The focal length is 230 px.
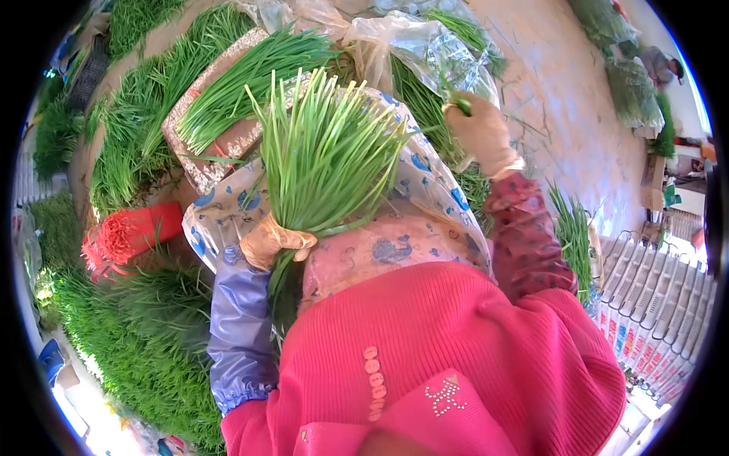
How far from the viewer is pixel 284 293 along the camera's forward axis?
35.7 centimetres

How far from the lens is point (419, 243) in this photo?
0.306 meters

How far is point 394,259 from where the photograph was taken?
283 mm

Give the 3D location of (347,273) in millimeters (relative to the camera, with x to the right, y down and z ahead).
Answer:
(-24, 65, 296)

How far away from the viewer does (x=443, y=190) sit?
37.6 centimetres

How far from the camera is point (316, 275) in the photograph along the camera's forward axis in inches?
12.26

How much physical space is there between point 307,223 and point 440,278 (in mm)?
187

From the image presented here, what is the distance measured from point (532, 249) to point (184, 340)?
0.791 metres

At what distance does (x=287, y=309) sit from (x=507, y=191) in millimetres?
394

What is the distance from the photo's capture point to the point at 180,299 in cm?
57.5

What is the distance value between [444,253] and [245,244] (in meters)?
0.274

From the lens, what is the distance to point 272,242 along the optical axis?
0.955ft

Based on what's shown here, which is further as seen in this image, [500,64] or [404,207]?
[500,64]

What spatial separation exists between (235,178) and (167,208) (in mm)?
579

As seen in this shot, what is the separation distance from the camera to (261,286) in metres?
0.302

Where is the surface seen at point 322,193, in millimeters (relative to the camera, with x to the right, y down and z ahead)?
(-57, -38, 298)

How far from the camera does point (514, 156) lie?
26.5 centimetres

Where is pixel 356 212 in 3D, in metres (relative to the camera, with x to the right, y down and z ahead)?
(-0.016, -0.016, 0.352)

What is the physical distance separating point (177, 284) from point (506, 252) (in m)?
0.884
